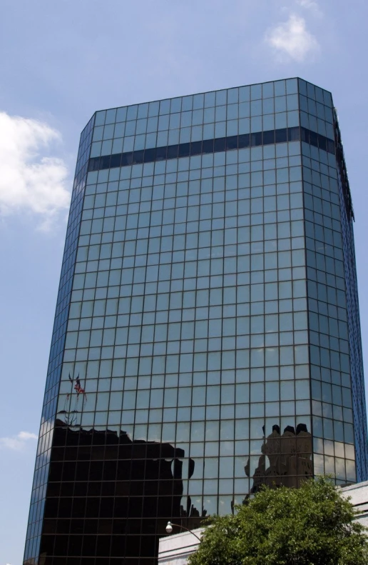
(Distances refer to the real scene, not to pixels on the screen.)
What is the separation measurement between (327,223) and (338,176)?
26.6 feet

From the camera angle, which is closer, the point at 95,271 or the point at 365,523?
the point at 365,523

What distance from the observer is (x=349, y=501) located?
40.6 metres

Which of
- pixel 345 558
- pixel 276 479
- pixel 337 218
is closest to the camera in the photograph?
pixel 345 558

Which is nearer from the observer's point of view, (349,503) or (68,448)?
(349,503)

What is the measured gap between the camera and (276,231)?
73.0 meters

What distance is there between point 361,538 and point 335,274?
3926 cm

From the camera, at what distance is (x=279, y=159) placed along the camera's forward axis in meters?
77.6

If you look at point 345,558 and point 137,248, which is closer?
point 345,558

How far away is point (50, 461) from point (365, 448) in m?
37.3

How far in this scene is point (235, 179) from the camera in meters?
78.2

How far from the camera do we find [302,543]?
34812mm

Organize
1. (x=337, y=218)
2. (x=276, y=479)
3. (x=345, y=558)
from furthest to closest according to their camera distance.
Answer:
(x=337, y=218) → (x=276, y=479) → (x=345, y=558)

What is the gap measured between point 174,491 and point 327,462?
1487 cm

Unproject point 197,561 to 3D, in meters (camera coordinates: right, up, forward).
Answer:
(0.82, -17.19, 40.69)

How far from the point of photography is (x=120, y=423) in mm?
68750

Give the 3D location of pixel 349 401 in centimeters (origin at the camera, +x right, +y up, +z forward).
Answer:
(1647, -1181, 6569)

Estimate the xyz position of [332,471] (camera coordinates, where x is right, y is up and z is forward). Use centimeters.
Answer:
(1373, -1739, 6081)

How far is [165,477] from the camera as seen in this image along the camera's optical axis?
64438 mm

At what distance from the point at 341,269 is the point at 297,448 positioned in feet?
70.9

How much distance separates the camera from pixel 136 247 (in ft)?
258

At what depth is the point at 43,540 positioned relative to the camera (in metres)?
66.9

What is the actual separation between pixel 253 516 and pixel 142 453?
29218mm
